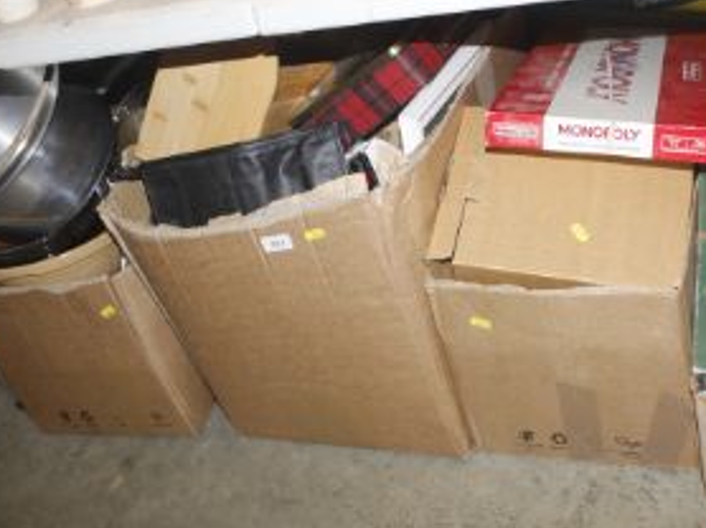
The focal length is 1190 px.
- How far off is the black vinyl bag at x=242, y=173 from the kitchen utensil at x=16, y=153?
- ~0.30 m
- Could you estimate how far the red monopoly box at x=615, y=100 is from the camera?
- The red monopoly box at x=615, y=100 sits about 1.37 m away.
